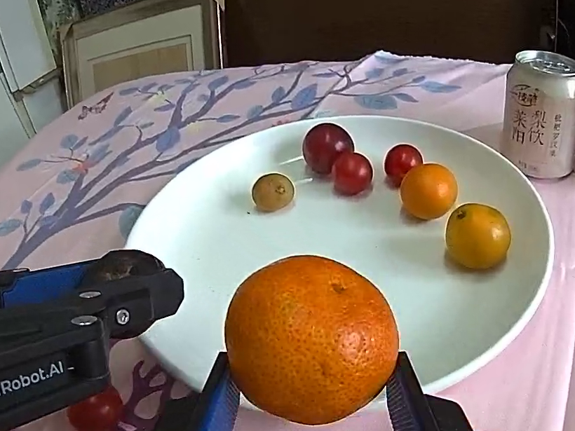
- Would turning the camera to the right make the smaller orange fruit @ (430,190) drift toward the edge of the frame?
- No
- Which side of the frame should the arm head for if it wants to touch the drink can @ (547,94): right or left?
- Right
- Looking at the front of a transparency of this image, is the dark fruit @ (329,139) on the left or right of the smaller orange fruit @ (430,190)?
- Left
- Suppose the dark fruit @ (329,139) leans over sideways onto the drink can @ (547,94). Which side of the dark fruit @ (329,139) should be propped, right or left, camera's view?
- Right
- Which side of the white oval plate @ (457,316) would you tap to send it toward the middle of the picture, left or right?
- Right
